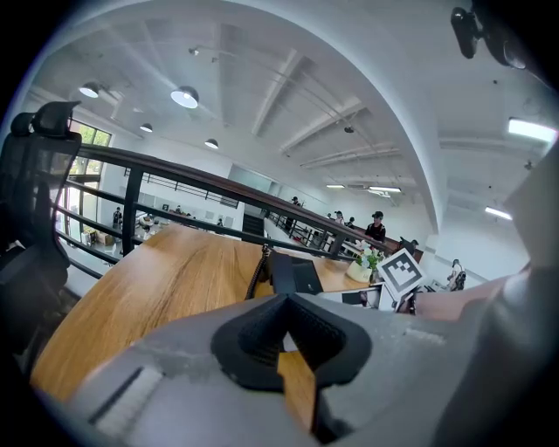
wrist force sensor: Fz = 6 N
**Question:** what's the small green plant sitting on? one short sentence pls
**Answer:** The plant is on the wooden table.

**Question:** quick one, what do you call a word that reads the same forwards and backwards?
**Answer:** A palindrome

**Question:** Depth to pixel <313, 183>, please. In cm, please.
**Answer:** 634

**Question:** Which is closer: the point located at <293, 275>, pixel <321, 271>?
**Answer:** point located at <293, 275>

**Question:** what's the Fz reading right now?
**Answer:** 6 N

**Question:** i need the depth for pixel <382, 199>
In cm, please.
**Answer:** 471

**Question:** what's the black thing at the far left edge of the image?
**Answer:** An office chair

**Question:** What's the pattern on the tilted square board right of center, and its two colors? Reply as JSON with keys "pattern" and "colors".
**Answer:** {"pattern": "blocky square fiducial marker", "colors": ["black", "white"]}

